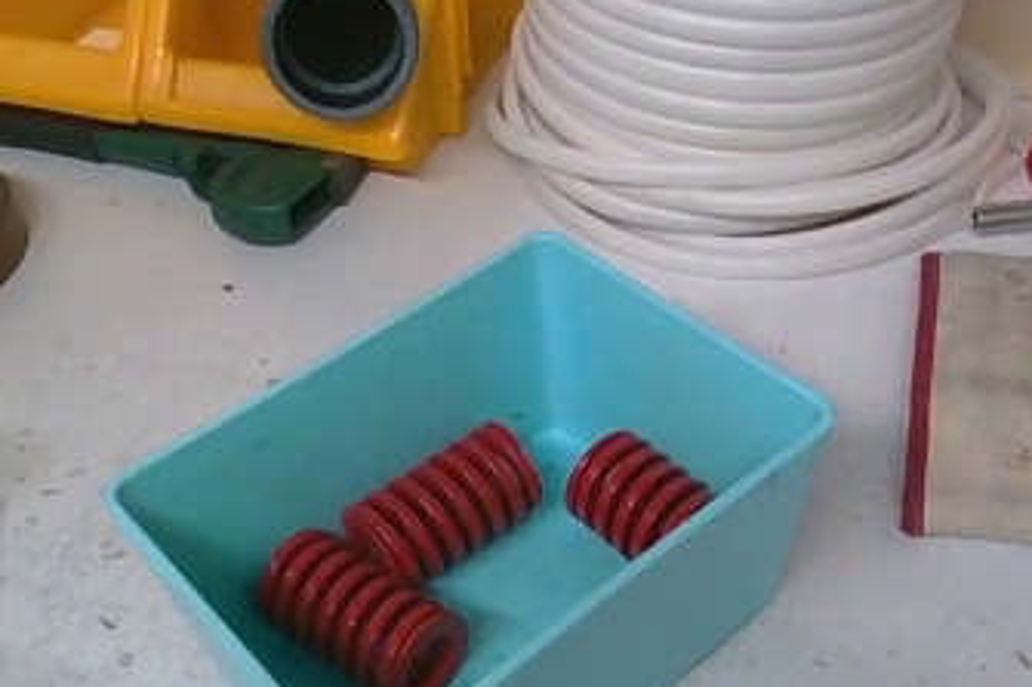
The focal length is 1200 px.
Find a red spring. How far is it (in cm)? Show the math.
Pixel: (343, 605)
Opposite edges: (272, 561), (451, 676)
Size in the image = √((451 − 272)² + (676 − 561)²) = 213 px
Actual size ≈ 5.6 cm
Depth = focal length × actual size ÷ size in the image = 1200 × 5.6 ÷ 213 = 31.5 cm
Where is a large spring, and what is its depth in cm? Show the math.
Pixel: (636, 497)
Opposite edges: (600, 536), (664, 456)
Size in the image = √((664 − 600)² + (536 − 456)²) = 102 px
Actual size ≈ 2.8 cm
Depth = focal length × actual size ÷ size in the image = 1200 × 2.8 ÷ 102 = 32.9 cm
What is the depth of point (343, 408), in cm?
32.0
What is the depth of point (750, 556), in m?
0.293
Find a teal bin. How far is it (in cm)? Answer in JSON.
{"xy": [549, 343], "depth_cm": 36.0}
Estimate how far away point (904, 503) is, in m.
0.342
